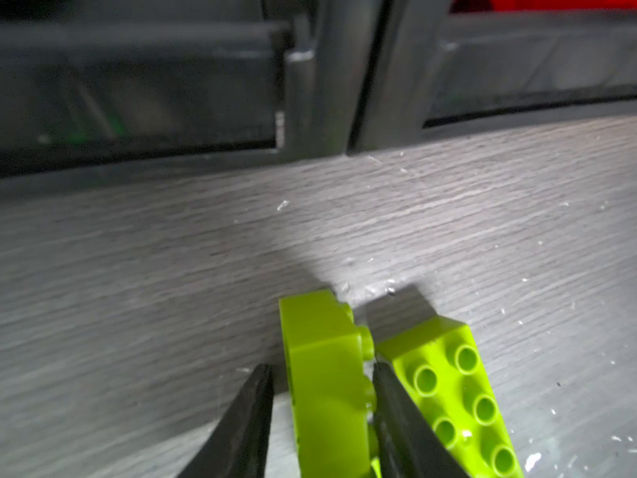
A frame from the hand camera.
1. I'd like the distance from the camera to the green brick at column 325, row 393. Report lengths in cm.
7.2 centimetres
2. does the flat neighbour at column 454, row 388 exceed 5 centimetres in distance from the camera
yes
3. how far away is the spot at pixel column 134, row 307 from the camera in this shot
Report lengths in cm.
8.5 centimetres
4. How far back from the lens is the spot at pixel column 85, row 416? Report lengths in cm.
8.8 centimetres
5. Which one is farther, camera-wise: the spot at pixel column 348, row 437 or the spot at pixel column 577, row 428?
the spot at pixel column 577, row 428
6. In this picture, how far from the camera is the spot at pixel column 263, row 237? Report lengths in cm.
9.2 centimetres
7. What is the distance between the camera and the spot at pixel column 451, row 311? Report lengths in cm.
11.7 centimetres
